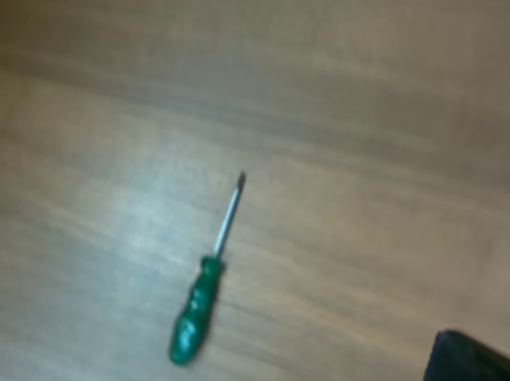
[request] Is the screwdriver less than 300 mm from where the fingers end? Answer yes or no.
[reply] yes
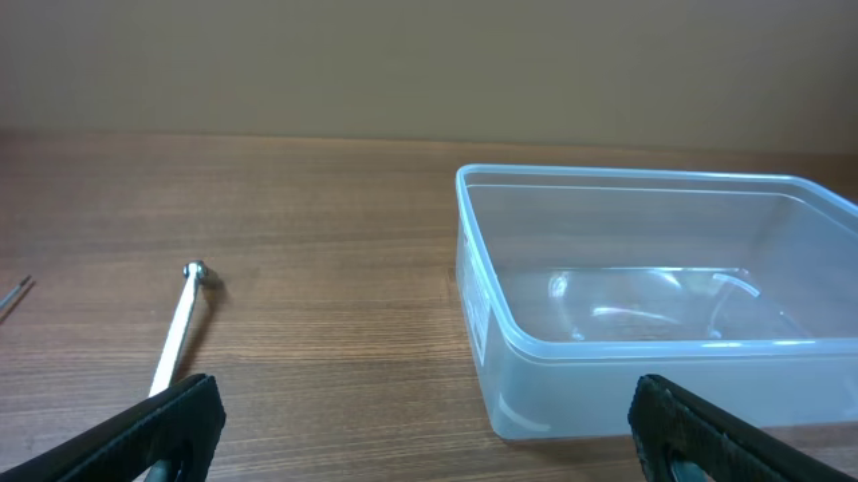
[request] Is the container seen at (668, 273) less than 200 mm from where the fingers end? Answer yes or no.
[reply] no
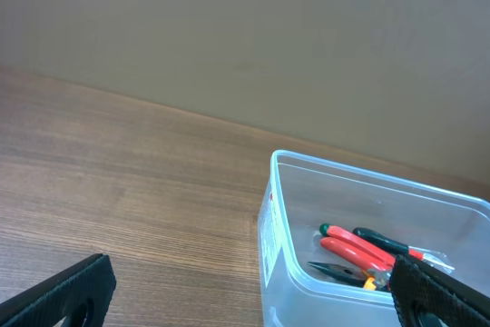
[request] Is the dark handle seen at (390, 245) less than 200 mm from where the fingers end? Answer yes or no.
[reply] no
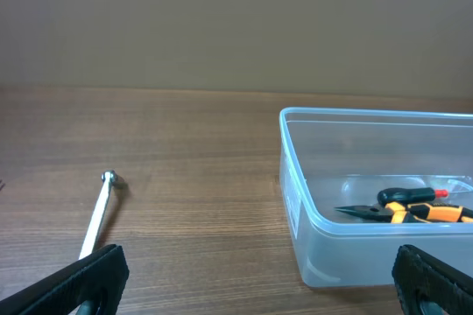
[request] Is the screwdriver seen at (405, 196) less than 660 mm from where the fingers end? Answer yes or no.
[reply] yes
